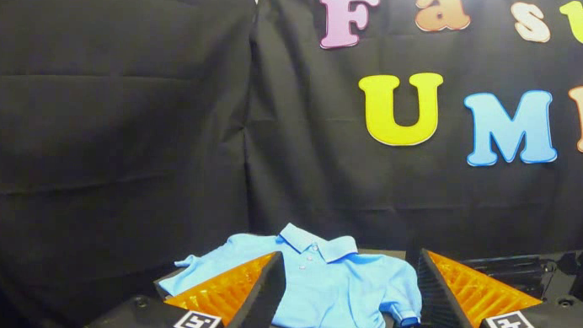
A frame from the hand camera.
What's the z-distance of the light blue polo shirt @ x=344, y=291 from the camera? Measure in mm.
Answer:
359 mm
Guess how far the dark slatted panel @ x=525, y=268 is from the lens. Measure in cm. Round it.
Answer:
34 cm
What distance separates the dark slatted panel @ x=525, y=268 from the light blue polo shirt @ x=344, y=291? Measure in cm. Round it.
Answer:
35 cm
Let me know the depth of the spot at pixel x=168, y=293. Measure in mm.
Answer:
386 mm
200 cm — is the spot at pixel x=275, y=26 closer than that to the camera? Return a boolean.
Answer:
True
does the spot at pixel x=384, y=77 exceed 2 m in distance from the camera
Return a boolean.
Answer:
False
